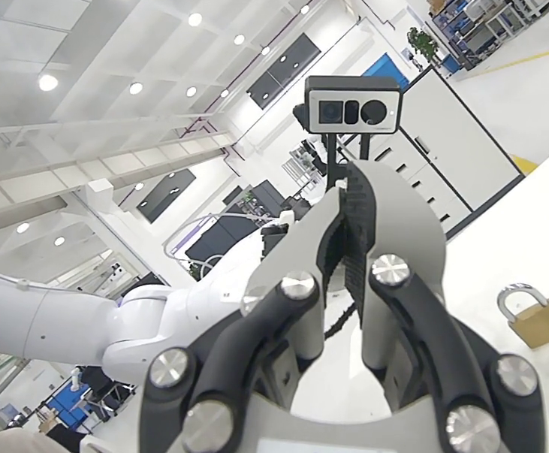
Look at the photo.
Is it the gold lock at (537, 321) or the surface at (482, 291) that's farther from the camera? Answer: surface at (482, 291)
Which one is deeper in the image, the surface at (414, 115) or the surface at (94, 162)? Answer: surface at (94, 162)
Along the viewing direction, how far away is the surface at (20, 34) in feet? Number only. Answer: 9.9
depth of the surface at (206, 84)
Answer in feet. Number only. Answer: 19.2
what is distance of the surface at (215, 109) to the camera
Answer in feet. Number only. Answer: 20.1
